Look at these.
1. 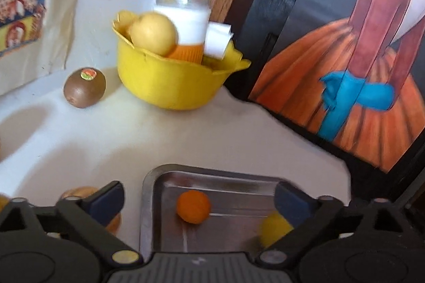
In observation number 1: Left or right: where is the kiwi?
left
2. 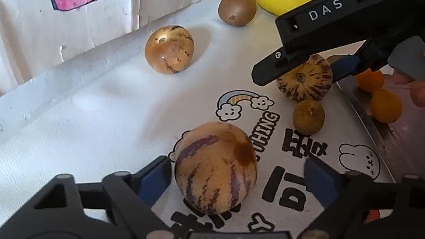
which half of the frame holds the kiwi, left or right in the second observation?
right
